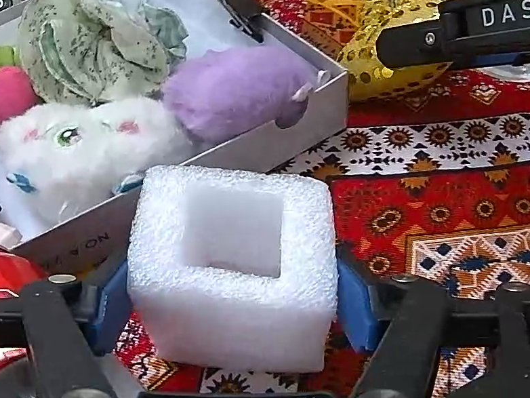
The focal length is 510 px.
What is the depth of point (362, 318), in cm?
10.2
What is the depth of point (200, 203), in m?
0.14
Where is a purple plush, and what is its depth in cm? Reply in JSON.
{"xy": [240, 92], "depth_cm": 21.7}
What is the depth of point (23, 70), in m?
0.25
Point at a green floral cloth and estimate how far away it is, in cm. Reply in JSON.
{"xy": [91, 44], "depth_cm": 25.1}
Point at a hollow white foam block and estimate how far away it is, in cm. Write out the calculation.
Pixel: (232, 248)
Edges: (128, 261), (336, 278)
Span in the image = √((336 − 128)² + (278 − 261)²) = 209 px
Actual span ≈ 5.3 cm
Depth = focal length × actual span ÷ span in the image = 510 × 5.3 ÷ 209 = 12.9 cm
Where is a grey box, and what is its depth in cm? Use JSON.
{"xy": [274, 140], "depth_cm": 22.4}
